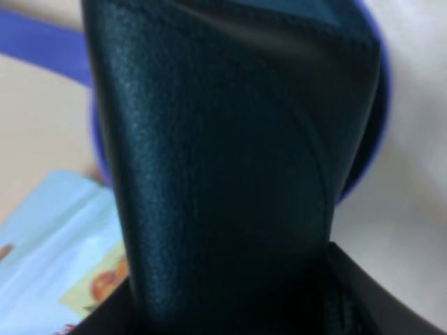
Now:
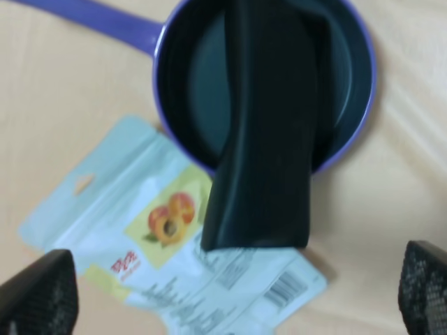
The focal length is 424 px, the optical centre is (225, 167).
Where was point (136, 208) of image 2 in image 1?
[74, 275]
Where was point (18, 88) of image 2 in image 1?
out of view
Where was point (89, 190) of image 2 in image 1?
[7, 261]
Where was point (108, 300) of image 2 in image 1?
out of view
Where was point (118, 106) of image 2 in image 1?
[38, 144]
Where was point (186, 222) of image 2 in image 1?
hidden
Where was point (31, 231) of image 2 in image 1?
out of view
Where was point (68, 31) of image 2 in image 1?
out of view
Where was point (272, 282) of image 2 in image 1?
out of view
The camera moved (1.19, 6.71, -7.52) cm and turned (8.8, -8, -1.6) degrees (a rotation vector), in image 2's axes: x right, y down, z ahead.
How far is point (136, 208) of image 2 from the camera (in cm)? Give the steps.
Same point in image 1: (74, 275)
Lens distortion: small
Without the rotation = (74, 275) rotated by (-8.8, 8, 1.6) degrees = (128, 338)
Parallax in y = 338 − 208 = 130 px
Pixels from centre = 338 − 167 = 171 px
Depth = (focal length × move down − pixels from centre × move ahead) ÷ parallax = (424 × 6.71 − 171 × (-7.52)) ÷ 130 = (2845.04 − (-1285.92)) ÷ 130 = 4130.96 ÷ 130 = 31.8 cm
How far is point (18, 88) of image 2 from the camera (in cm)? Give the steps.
Same point in image 1: out of view, so can't triangulate
Estimated depth ≈ 31.3 cm
